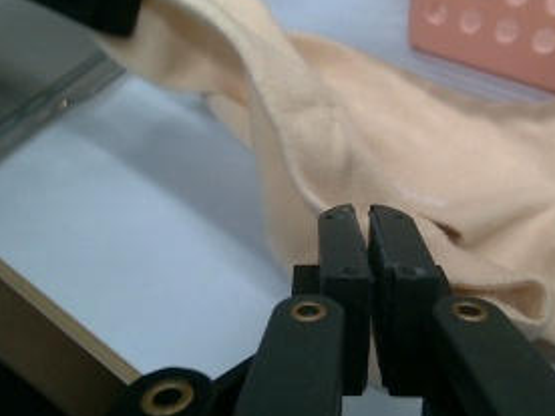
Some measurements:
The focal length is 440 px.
Prompt: How far are the spot at x=441, y=324 and the cloth at x=505, y=179 from each other?
Response: 9.5 centimetres

Prompt: How far are the spot at x=497, y=320 and the spot at x=485, y=324 from each other?
Response: 0.3 centimetres

Prompt: How far are the spot at x=381, y=392 and the spot at x=346, y=67 from each other?
Response: 13.2 centimetres

Prompt: How far are the spot at x=419, y=304 and the spot at x=37, y=83 from each other?
Response: 21.1 centimetres

